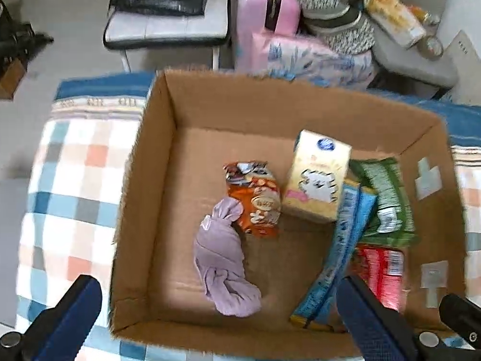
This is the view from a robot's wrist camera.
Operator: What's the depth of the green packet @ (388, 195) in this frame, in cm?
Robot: 28.2 cm
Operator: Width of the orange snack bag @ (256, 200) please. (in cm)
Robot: 4.3 cm
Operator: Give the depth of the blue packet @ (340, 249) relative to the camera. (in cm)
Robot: 27.7 cm
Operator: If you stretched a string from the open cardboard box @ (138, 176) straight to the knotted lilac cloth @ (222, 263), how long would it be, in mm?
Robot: 110 mm
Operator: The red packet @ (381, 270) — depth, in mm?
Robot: 270 mm
